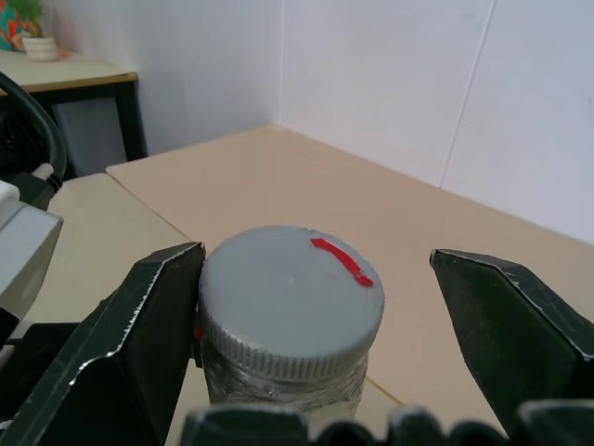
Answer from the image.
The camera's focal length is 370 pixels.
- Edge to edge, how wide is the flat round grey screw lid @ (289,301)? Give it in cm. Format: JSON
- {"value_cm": 4.1}
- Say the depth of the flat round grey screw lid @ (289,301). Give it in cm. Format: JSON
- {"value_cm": 7.9}
